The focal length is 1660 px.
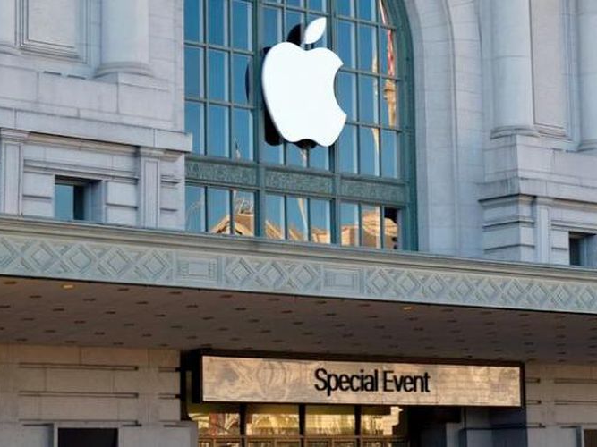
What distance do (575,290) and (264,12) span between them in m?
9.65

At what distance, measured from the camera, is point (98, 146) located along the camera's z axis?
32.4 metres

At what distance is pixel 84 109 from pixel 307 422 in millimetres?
9684

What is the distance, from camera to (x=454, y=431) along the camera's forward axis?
39242 millimetres

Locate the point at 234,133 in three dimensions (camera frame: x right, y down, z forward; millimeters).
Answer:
(-1405, -1961, 36148)

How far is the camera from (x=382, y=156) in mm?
38982

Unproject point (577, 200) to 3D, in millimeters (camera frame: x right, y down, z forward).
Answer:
(6777, -554, 40293)

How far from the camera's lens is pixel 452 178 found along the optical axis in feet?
129

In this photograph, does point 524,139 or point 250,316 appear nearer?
point 250,316

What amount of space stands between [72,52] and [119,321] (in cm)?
634

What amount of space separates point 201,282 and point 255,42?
1114 centimetres

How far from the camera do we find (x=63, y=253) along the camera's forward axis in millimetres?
25119

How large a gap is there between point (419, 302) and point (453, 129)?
10.4 meters

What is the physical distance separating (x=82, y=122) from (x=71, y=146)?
0.52 meters

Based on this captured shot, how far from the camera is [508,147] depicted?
39.3 metres

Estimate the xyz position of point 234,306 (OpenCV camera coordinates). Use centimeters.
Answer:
(-111, 145, 2895)

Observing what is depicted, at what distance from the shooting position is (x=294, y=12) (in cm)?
3756

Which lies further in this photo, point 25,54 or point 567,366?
point 567,366

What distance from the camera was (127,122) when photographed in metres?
32.9

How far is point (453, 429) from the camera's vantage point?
39211 millimetres
